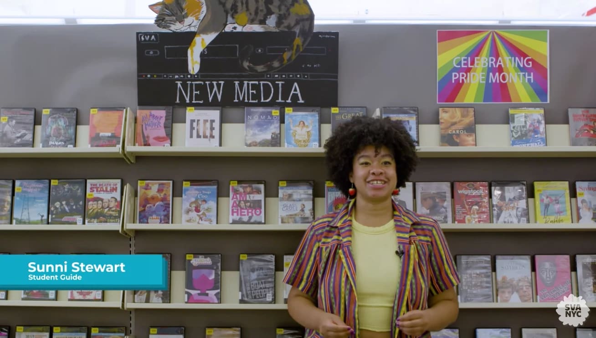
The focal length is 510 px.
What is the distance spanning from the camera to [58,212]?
123 inches

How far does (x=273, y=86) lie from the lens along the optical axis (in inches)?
127

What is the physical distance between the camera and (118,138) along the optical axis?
312 centimetres

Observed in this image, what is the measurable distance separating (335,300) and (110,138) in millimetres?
1764

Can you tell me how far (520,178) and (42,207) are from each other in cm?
298

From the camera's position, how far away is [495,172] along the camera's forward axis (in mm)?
3186

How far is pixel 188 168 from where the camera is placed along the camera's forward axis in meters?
3.21

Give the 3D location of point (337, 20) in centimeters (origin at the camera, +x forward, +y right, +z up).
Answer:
(329, 26, 96)

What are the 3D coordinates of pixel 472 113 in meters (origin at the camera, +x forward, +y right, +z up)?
(3.15, 1.08, 0.34)

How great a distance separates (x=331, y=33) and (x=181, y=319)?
6.61ft

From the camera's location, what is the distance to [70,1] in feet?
11.6

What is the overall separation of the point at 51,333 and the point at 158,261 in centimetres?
89

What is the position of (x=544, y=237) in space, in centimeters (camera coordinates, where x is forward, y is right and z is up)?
(315, 153, -42)

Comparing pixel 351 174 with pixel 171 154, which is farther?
pixel 171 154

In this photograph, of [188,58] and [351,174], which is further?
[188,58]

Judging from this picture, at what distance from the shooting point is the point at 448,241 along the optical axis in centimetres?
313

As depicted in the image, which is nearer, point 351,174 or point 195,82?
point 351,174

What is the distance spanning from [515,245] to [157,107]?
7.83 ft

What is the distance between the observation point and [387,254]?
227cm

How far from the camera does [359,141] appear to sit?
2459mm

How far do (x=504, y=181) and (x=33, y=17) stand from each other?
3.18 meters
